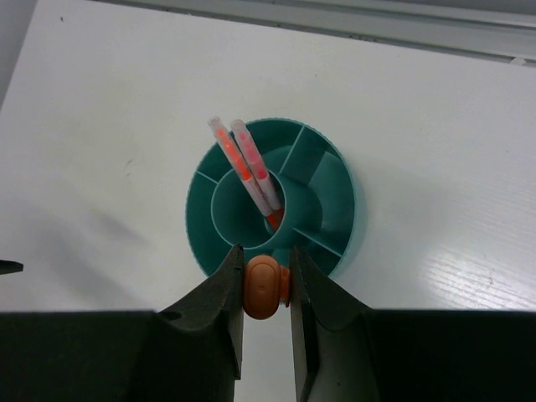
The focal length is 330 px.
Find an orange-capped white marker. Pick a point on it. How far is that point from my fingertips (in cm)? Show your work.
Where the fingertips would meet: at (267, 253), depth ~ 14.9 cm
Orange-capped white marker: at (266, 289), depth ~ 12.3 cm
Forward = object depth - fingertip depth = 12.3 - 14.9 = -2.6 cm
Right of the fingertips ~ 0.0 cm
Down from the fingertips ~ 1.0 cm
Total distance = sqrt(forward**2 + right**2 + down**2) = sqrt((-2.6)**2 + 0.0**2 + 1.0**2) = 2.8 cm
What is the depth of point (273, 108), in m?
0.37
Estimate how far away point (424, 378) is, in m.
0.03
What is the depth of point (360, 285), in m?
0.32
